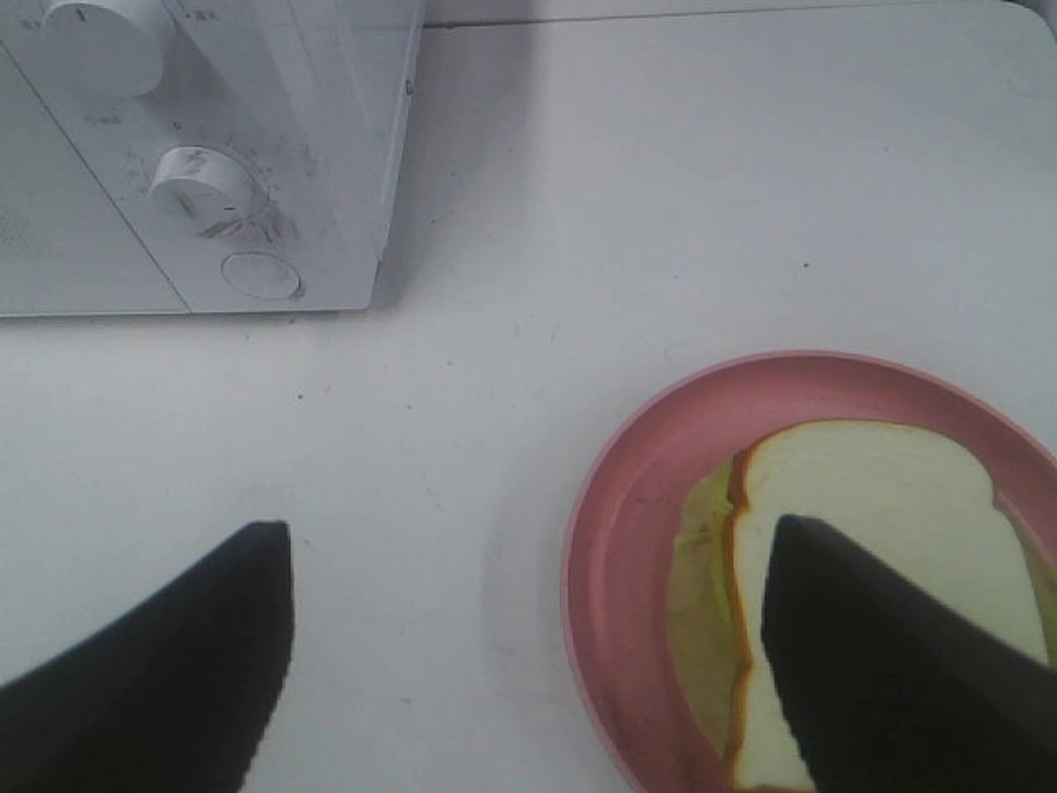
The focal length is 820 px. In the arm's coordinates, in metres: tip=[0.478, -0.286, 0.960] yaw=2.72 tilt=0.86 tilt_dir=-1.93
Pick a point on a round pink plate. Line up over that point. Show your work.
Round pink plate: pixel (598, 546)
Where the gripper would land: (554, 722)
Gap right in the picture ≈ 0.019 m
Gap up in the picture ≈ 0.067 m
Picture right, in the arm's axes = (cos(yaw), sin(yaw)) = (cos(2.72), sin(2.72)) = (-0.912, 0.409)
Picture up, in the arm's axes = (-sin(yaw), cos(yaw)) = (-0.409, -0.912)
Move = gap right × picture right + gap up × picture up = 0.019 × (-0.912, 0.409) + 0.067 × (-0.409, -0.912) = (-0.045, -0.053) m
Goal = tip + move = (0.478, -0.286) + (-0.045, -0.053) = (0.433, -0.339) m
Distance to move = √((-0.045)² + (-0.053)²) = 0.070 m
Already lined up (within 0.02 m)? 0.070 ≥ 0.02, so no
